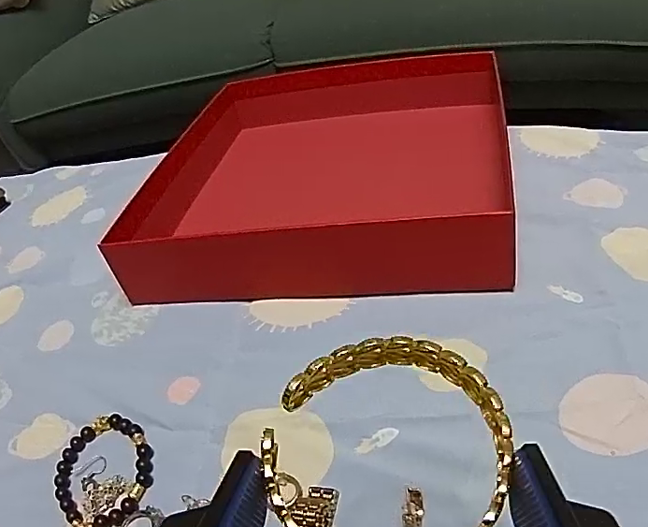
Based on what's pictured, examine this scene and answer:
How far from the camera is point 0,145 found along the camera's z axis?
129.8cm

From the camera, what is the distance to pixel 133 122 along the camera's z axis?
112.6 centimetres

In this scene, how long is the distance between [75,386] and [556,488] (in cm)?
29.4

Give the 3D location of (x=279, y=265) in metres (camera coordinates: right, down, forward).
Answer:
(-0.024, 0.001, 0.311)

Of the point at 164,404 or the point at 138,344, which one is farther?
the point at 138,344

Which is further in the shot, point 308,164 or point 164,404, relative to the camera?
point 308,164

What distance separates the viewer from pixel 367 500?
219 mm

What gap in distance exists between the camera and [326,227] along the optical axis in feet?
0.945

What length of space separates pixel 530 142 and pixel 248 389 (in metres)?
0.274

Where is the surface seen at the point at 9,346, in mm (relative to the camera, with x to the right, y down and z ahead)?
(-224, 54, 361)

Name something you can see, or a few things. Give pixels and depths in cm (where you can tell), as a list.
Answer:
- green sofa [476,11]: 83.7 cm
- gold chain bracelet [430,450]

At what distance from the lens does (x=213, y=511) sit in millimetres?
93

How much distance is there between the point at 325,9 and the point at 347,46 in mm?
93

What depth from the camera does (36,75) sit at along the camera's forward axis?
3.869 ft

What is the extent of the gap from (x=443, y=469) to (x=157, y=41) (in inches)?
41.80

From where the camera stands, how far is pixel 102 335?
0.346 metres

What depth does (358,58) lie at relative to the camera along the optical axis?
0.921 metres

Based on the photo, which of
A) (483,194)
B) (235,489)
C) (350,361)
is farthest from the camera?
(483,194)
